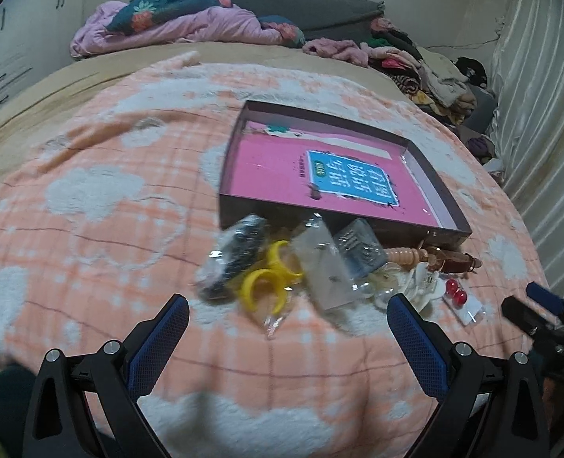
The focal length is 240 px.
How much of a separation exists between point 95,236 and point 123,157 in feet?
0.427

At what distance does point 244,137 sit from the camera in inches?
12.78

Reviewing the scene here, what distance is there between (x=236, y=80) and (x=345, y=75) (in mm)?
607

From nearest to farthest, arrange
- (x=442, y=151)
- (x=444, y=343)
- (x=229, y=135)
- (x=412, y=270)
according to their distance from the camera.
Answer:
(x=444, y=343), (x=412, y=270), (x=229, y=135), (x=442, y=151)

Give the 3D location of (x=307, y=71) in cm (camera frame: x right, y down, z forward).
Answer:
(9.4, -59.3, 77.0)

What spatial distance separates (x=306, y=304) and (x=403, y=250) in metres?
0.120

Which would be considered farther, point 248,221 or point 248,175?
point 248,175

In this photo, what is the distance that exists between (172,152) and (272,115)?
16.9 centimetres

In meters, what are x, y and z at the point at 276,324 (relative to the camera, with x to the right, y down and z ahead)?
(-0.004, 0.073, 0.177)

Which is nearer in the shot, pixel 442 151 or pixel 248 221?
pixel 248 221

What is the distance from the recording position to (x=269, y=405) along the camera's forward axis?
0.139 meters

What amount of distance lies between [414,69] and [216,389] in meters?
1.915

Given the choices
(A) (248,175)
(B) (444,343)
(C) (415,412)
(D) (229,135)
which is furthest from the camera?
(D) (229,135)

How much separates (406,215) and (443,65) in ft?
6.284

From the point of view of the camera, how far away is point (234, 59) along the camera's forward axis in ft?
2.430

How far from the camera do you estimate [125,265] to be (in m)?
0.174

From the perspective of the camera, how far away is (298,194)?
0.268 m

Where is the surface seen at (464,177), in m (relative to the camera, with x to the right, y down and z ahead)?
(0.429, -0.123, 0.443)

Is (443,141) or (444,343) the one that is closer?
(444,343)

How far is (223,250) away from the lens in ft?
0.600

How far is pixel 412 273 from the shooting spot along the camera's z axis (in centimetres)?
22.8

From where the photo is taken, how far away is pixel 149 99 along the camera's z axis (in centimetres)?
38.5

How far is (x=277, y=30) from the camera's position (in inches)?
44.16
